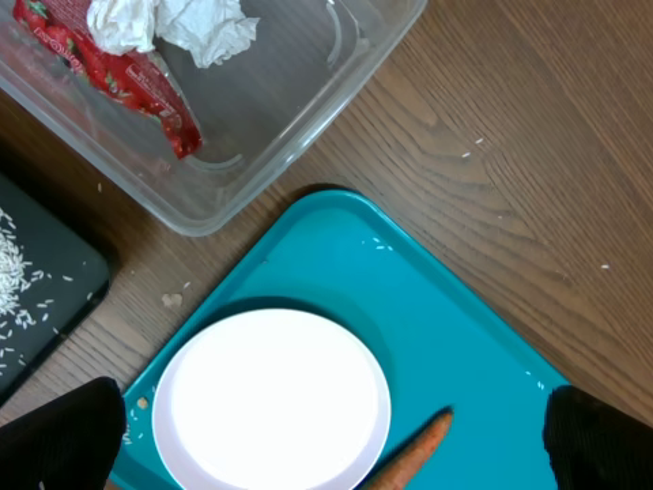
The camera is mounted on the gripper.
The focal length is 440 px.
Query: If this picture were rotated 180 degrees, would the red wrapper at (127, 76) end up to the right or left of the carrot at (436, 429)?
Result: right
Query: If this photo were printed on thin paper and viewed through the back against a light, would the red wrapper at (127, 76) appear to the left or right of the carrot at (436, 429)?
Result: right
